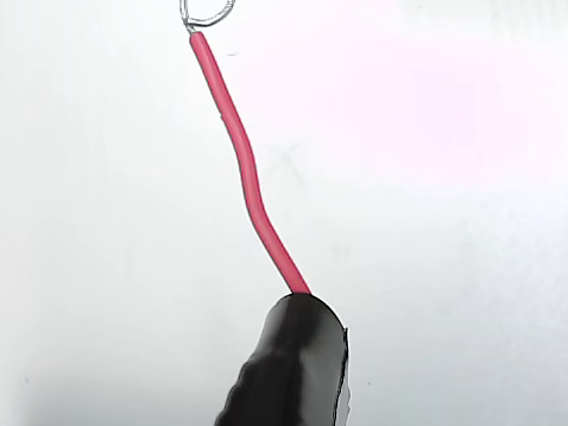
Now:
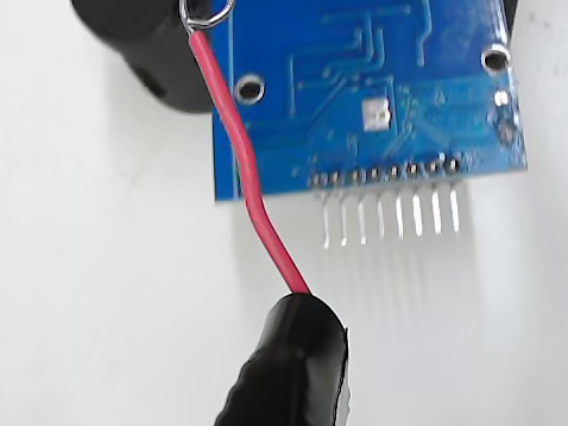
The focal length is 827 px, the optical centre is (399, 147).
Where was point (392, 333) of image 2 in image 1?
out of view
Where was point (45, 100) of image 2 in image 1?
out of view
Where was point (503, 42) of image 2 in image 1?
out of view
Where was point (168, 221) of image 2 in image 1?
out of view
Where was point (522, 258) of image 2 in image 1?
out of view
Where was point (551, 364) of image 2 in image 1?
out of view
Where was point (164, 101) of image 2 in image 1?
out of view
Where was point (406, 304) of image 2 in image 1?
out of view
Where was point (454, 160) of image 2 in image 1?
out of view
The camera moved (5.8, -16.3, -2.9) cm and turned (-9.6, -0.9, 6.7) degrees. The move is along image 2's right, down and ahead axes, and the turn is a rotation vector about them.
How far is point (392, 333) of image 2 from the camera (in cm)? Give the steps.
Match in image 1: out of view, so can't triangulate
Depth by eye ≈ 29.2 cm
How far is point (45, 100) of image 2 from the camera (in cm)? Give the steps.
Match in image 1: out of view, so can't triangulate
Depth by eye ≈ 32.6 cm
